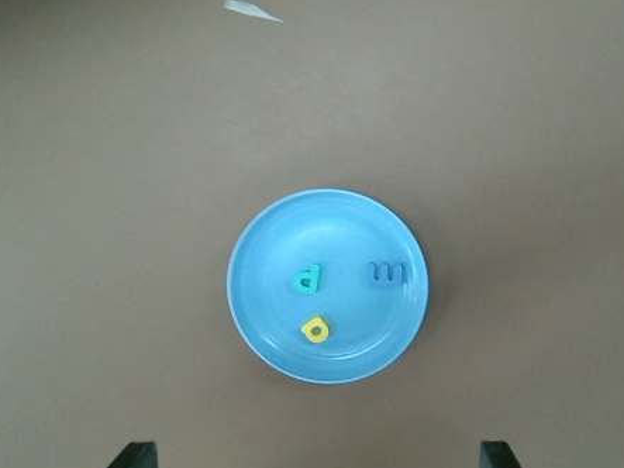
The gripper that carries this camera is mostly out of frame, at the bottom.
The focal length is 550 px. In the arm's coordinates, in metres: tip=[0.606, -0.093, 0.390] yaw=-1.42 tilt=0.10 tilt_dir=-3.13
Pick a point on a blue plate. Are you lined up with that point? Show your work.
Blue plate: at (323, 236)
Spot straight below the gripper: (350, 236)
Offset right in the picture ≈ -0.026 m
Offset up in the picture ≈ 0.000 m
Picture right, in the arm's axes = (cos(yaw), sin(yaw)) = (cos(-1.42), sin(-1.42)) = (0.150, -0.989)
Picture up, in the arm's axes = (-sin(yaw), cos(yaw)) = (0.989, 0.150)
Move = offset right · picture right + offset up · picture up = -0.026 · (0.150, -0.989) + 0.000 · (0.989, 0.150) = (-0.004, 0.026) m
Target = tip + move = (0.606, -0.093) + (-0.004, 0.026) = (0.602, -0.067) m
Distance to move = √((-0.004)² + 0.026²) = 0.026 m
Lined up (within 0.02 m)? 0.026 ≥ 0.02, so no
